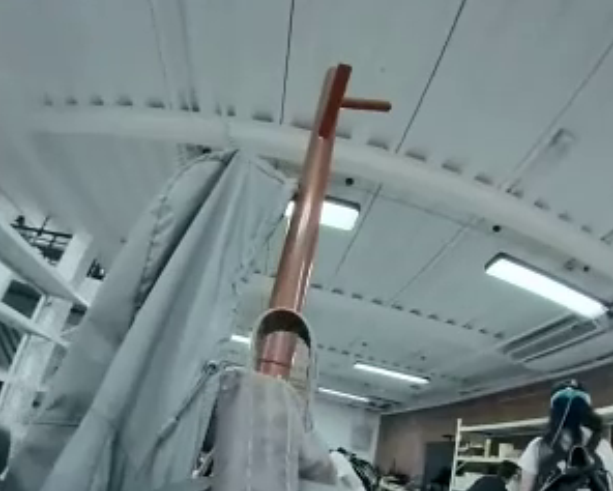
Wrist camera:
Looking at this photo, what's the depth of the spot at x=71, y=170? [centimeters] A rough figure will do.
234 centimeters.
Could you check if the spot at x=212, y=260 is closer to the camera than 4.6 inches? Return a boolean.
False
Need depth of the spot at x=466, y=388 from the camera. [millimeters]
4411 millimeters.
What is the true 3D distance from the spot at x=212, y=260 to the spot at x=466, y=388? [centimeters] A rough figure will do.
538 centimeters.
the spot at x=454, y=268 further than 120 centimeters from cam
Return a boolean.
True
